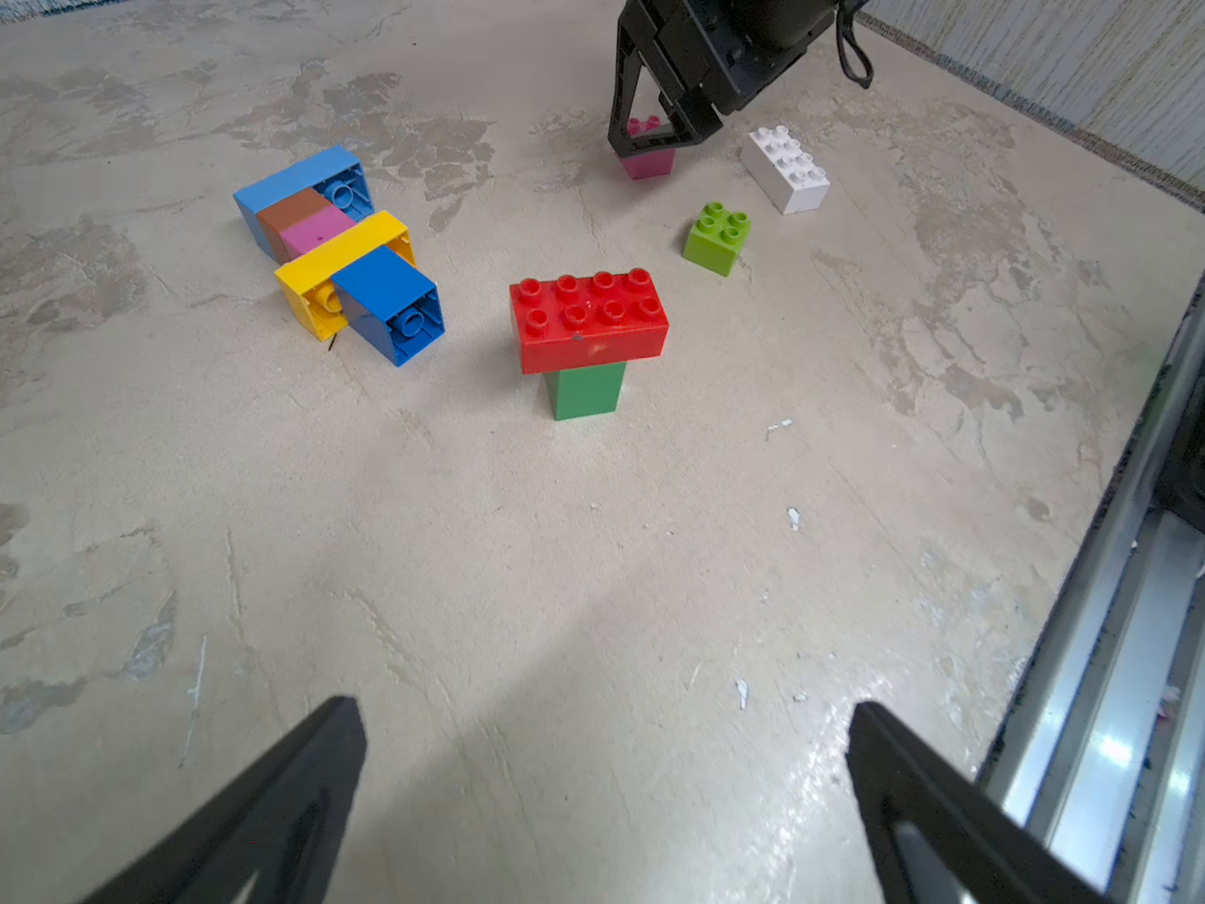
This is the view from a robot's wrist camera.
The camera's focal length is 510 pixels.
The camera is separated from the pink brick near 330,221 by 10 inches.
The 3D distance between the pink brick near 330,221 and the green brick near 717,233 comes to 8 inches.
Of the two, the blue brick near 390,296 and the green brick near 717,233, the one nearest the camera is the blue brick.
